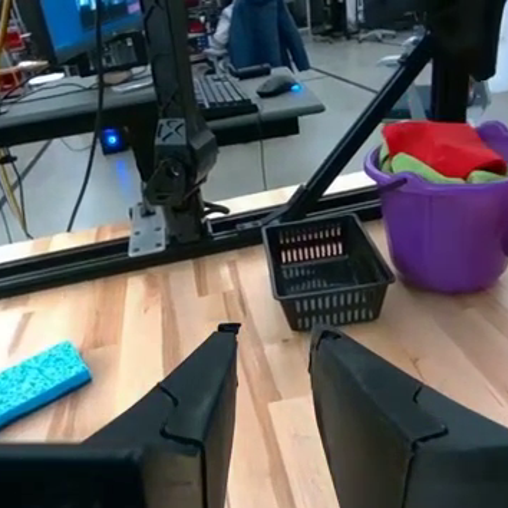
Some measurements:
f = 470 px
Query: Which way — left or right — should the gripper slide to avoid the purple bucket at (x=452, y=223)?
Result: left
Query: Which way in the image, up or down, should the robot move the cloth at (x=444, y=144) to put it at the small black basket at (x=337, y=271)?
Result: down
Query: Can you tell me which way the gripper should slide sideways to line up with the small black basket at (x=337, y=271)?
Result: right
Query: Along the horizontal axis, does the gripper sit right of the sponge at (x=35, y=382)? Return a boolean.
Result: true
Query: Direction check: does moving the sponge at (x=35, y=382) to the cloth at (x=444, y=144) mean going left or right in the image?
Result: right
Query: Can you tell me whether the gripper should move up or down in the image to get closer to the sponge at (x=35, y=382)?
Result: down
